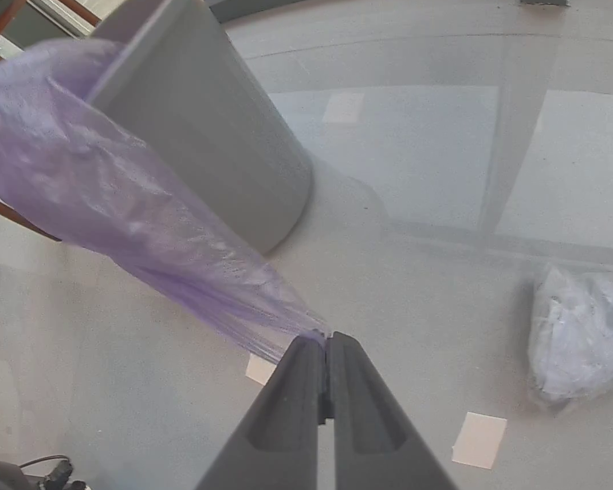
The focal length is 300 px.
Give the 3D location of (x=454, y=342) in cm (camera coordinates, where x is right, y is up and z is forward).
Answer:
(12.5, -8.8, 23.9)

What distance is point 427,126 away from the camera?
11.41 inches

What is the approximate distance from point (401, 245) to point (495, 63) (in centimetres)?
24.2

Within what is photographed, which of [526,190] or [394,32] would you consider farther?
[394,32]

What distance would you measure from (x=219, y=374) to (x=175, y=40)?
0.340 meters

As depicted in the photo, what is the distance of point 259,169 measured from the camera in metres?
0.250

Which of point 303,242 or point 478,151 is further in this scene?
point 303,242

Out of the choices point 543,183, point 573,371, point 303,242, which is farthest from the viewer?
point 303,242

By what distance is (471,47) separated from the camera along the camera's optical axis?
0.912 feet

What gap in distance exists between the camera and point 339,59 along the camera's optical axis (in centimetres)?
36.8

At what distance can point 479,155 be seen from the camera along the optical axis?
0.258m

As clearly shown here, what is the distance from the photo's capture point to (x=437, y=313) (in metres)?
0.252

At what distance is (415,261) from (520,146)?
15.6cm

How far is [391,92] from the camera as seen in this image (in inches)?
12.57

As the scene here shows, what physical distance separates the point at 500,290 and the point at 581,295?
0.251 feet

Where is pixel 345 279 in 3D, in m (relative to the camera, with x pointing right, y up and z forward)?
(0.039, -0.035, 0.300)

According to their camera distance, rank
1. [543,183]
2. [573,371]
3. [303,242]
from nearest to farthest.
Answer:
[573,371] < [543,183] < [303,242]

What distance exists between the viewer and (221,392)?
0.338 m

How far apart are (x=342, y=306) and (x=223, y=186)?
161 mm

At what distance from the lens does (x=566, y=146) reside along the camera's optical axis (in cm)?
21.4

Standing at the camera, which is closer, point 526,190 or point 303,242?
point 526,190

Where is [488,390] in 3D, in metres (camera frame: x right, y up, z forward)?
(0.146, -0.126, 0.215)

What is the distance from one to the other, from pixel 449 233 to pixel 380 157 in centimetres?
11.3
